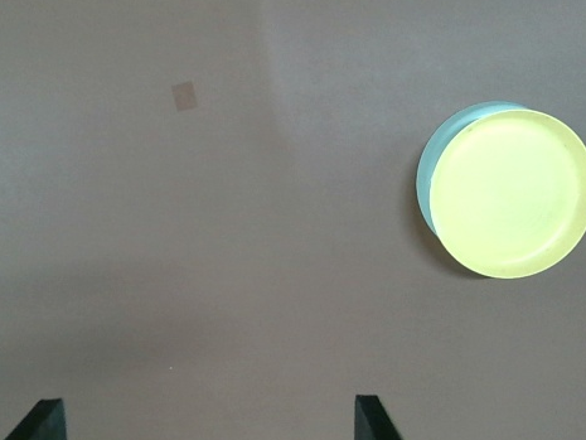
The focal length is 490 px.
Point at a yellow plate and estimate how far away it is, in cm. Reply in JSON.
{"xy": [512, 187], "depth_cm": 55.5}
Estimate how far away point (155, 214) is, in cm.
56.5
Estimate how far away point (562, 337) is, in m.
0.58
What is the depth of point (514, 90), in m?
0.55
